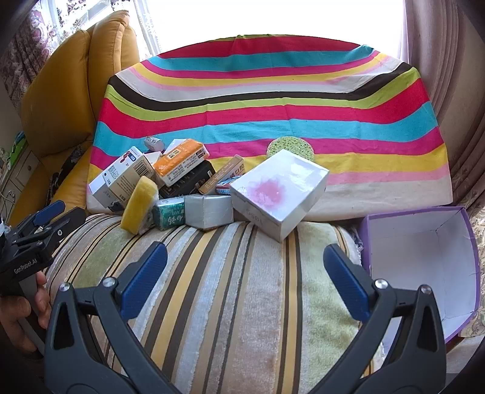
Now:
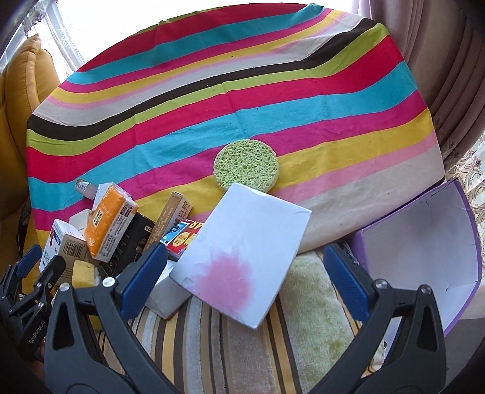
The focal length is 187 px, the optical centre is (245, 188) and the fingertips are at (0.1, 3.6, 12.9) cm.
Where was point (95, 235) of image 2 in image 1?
[168, 163]
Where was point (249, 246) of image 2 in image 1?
[286, 180]
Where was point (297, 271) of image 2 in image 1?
[313, 225]
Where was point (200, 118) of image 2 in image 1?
[262, 118]
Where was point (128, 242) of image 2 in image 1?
[191, 177]
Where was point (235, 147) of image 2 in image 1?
[285, 139]
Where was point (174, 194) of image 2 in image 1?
[236, 156]
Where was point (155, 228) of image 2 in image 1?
[215, 174]
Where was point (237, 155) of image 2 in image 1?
[286, 144]
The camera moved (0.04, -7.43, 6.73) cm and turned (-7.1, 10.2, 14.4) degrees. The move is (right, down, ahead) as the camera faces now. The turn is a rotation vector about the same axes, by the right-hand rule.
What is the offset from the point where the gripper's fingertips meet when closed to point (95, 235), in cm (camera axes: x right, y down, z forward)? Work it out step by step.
In image 1: (168, 163)
Lens distortion: too large to triangulate
Depth by eye ≈ 13.5 cm
Right of the camera ≈ -14.7 cm
Down from the camera ≈ 4.6 cm
From the fingertips = (right, down, depth) - fingertips = (-14.7, 4.6, 13.5) - (0.1, 3.6, 12.9) = (-14.8, 1.0, 0.6) cm
Would closing now pinch that exact spot? no
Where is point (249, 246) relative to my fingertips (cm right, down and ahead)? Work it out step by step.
In image 1: (286, 180)
Lens distortion: small
Corrected for the turn = (286, 180) rotated by (7.1, -10.2, -14.4) degrees = (247, 151)
Parallax in y = 151 - 246 = -95 px
Pixels from centre = 151 - 188 = -37 px
Depth = (focal length * move down - pixels from centre * move ahead) / parallax = (187 * (-7.43) - (-37) * 6.73) / (-95) = (-1389.41 - (-249.01)) / (-95) = -1140.4 / (-95) = 12.0 cm
Right of the camera = (x - centre x) * depth / focal length = (249 - 245) * 12.0 / 187 = 0.3 cm
Down from the camera = (y - centre y) * depth / focal length = (246 - 188) * 12.0 / 187 = 3.7 cm
From the fingertips = (right, down, depth) - fingertips = (0.3, 3.7, 12.0) - (0.1, 3.6, 12.9) = (0.2, 0.1, -0.9) cm
Would closing now pinch that exact spot? yes
